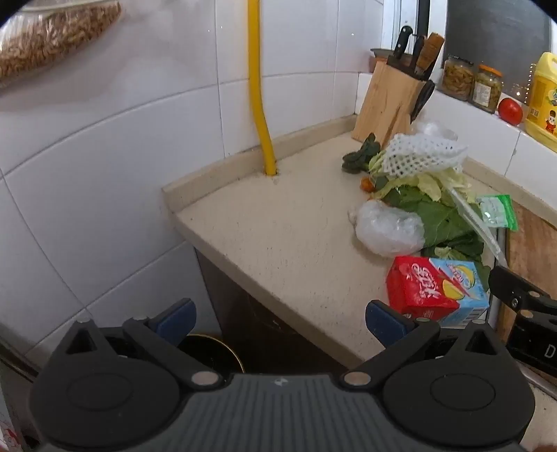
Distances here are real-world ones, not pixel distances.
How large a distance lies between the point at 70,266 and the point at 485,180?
2.785ft

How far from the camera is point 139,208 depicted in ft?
1.11

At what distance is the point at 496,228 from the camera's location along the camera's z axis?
35.1 centimetres

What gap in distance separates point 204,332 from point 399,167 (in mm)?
567

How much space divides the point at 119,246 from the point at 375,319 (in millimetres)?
363

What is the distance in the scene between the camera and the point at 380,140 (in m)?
0.54

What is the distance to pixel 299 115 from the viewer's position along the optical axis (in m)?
0.50

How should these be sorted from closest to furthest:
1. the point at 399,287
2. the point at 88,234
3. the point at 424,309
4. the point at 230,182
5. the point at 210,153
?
the point at 424,309, the point at 399,287, the point at 88,234, the point at 210,153, the point at 230,182

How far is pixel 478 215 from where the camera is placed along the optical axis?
312mm

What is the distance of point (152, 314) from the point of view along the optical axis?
450mm

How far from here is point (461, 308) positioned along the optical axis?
204mm

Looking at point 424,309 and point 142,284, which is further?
point 142,284

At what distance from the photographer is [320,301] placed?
10.35 inches

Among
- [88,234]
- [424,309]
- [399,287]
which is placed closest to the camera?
[424,309]

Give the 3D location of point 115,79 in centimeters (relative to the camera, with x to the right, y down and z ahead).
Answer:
(-19.7, -19.4, 21.7)

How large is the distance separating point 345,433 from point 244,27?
457 millimetres

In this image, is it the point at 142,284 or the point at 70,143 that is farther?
the point at 142,284

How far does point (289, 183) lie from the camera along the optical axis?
0.43 metres

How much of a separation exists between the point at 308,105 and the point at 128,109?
14.83 inches

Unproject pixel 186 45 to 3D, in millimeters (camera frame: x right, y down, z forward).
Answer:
(-127, -264, 257)

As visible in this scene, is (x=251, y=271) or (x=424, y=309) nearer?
(x=424, y=309)

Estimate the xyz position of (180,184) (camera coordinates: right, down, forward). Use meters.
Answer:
(-0.150, -0.086, 0.362)

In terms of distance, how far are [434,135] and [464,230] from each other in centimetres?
13.8
